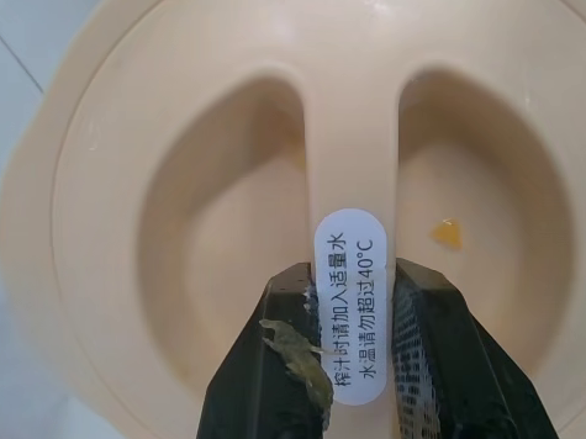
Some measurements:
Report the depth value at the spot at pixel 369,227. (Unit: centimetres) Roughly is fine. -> 9 cm
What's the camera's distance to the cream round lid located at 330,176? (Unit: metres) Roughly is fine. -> 0.09 m
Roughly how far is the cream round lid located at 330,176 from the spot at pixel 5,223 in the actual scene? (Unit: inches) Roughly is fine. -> 3 in
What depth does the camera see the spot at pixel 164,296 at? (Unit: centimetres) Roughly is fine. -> 11 cm
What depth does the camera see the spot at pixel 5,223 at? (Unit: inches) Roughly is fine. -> 4 in
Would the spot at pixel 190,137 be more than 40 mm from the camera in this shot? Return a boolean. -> true
